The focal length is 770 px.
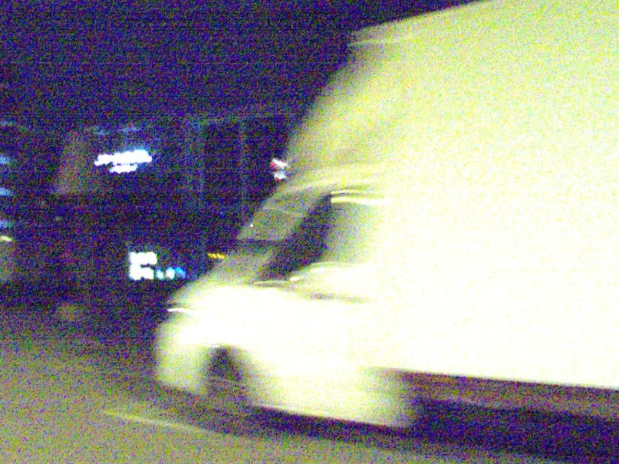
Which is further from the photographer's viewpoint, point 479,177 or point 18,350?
point 18,350

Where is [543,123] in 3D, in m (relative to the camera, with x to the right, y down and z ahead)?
(1.42, -0.65, 5.05)

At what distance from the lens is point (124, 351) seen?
1222cm

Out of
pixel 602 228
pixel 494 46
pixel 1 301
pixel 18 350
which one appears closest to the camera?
pixel 602 228

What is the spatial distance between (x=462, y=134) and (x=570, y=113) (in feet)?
2.19

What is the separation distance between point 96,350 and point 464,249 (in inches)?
345

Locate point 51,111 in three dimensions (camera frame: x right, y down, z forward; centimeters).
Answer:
(-1117, -509, 3184)

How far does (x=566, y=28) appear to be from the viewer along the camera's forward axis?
503 centimetres

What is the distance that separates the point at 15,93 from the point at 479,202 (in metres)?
27.1

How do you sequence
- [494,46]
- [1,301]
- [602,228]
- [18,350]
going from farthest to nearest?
[1,301] → [18,350] → [494,46] → [602,228]

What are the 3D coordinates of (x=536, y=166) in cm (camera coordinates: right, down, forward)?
(138, -40, 504)

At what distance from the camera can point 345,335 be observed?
232 inches

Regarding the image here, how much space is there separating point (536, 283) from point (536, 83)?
3.99ft

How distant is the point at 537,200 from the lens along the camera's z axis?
508cm

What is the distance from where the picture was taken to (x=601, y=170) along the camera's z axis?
4.86m

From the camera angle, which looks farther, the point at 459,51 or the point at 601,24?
the point at 459,51

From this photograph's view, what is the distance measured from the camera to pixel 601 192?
4855 millimetres

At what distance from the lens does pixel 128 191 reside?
98.8 feet

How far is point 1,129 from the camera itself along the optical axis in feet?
93.1

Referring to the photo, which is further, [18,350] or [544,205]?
[18,350]

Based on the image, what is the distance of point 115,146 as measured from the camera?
1255 inches

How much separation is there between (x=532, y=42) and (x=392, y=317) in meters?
1.97

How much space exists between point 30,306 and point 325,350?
83.9ft
